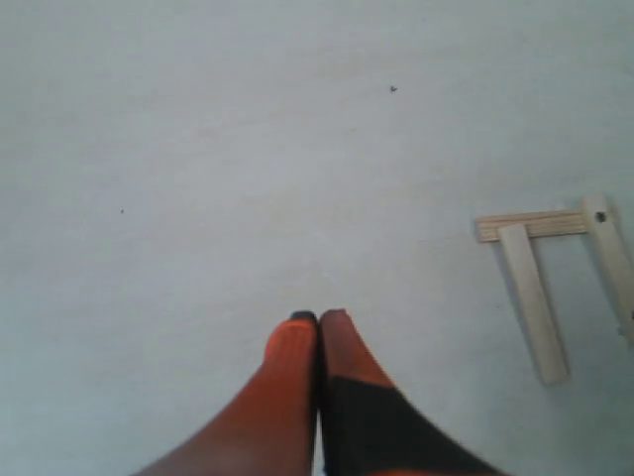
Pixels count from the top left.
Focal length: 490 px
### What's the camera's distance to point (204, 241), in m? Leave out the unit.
0.337

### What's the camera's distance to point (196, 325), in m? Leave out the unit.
0.320

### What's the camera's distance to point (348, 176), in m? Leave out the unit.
0.365

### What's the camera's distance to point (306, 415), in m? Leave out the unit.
0.076

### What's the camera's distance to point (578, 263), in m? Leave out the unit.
0.367

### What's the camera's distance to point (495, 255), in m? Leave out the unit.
0.360

